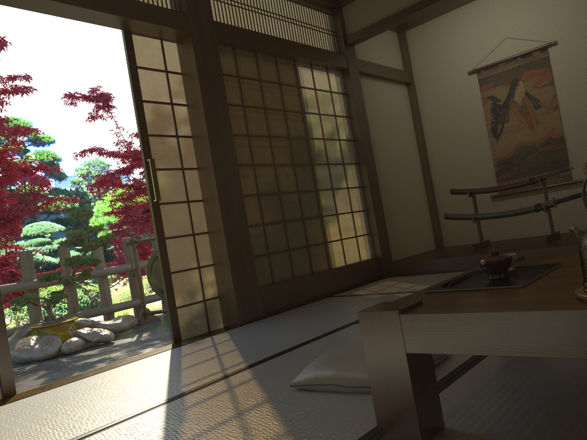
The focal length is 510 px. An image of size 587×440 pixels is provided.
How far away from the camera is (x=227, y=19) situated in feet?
13.9

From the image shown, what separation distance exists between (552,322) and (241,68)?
145 inches

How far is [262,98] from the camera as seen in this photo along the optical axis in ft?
14.5

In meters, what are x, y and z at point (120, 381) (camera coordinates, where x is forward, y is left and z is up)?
(2.60, 0.88, -0.83)

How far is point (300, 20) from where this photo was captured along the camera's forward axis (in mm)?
4987

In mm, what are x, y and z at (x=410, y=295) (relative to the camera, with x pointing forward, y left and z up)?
(1571, -361, -235)

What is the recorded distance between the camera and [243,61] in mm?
4317

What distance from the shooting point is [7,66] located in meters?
8.94

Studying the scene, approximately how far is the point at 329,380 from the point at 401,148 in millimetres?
4600

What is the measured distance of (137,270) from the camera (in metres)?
5.79

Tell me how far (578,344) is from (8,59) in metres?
10.2

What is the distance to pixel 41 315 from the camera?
5374mm

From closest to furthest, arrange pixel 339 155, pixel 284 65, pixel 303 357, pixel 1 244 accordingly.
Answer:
pixel 303 357 < pixel 284 65 < pixel 339 155 < pixel 1 244

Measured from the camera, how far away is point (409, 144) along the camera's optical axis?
6.23 metres

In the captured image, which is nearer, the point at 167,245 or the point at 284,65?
the point at 167,245

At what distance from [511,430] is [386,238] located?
412cm

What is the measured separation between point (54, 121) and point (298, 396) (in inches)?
354

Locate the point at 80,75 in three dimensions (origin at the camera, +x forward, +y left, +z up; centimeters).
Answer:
(968, 405, 274)

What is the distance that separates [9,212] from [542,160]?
19.2 ft

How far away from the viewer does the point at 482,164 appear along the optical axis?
593cm

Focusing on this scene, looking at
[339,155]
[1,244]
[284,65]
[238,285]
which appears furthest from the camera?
[1,244]

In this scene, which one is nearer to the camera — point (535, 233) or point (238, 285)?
point (238, 285)

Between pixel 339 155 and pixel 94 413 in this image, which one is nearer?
pixel 94 413
